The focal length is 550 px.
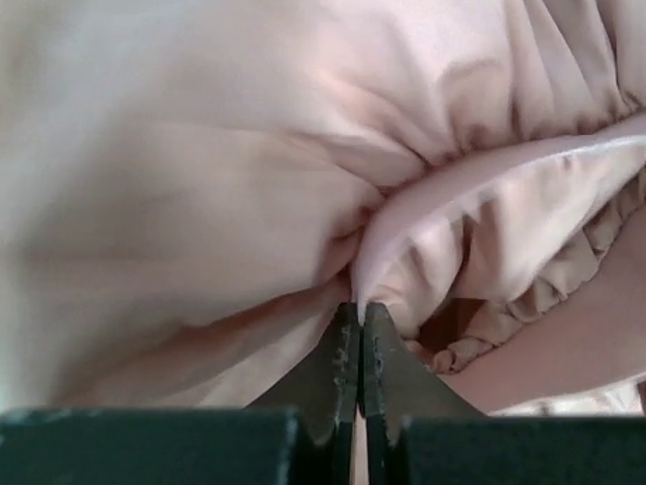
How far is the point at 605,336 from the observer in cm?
17.9

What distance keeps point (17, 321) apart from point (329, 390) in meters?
0.104

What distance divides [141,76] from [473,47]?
87mm

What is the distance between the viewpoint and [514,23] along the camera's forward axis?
0.493ft

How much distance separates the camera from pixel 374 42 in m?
0.140

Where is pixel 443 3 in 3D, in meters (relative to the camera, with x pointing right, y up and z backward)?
(0.032, 0.063, -0.142)

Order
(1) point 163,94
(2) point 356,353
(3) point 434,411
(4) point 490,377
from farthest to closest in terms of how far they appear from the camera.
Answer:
(4) point 490,377, (1) point 163,94, (2) point 356,353, (3) point 434,411

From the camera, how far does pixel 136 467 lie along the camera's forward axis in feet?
0.110

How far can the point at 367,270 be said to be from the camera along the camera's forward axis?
144 millimetres

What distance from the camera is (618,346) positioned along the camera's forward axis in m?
0.177

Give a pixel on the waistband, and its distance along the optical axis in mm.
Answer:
(378, 241), 147 mm

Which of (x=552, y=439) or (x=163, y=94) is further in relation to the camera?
(x=163, y=94)

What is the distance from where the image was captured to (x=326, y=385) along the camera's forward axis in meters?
0.089

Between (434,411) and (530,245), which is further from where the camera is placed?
(530,245)

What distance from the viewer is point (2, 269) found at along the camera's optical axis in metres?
0.146

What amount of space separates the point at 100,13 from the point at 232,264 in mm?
68

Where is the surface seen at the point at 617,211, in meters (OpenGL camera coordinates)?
(0.109, 0.012, -0.195)

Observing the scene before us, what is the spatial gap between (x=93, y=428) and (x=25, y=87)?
0.125m
